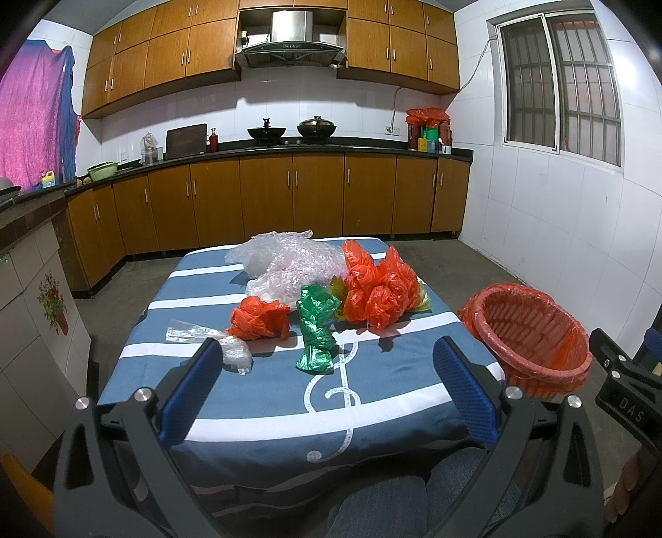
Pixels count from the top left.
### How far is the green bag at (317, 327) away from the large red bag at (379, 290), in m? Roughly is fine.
About 0.11 m

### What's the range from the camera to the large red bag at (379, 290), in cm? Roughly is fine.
About 38 cm

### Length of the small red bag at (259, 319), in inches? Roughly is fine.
About 3 in

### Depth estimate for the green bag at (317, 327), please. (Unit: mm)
About 332 mm

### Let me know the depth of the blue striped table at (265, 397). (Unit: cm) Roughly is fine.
About 26 cm

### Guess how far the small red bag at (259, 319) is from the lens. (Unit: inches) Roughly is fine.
About 13 in

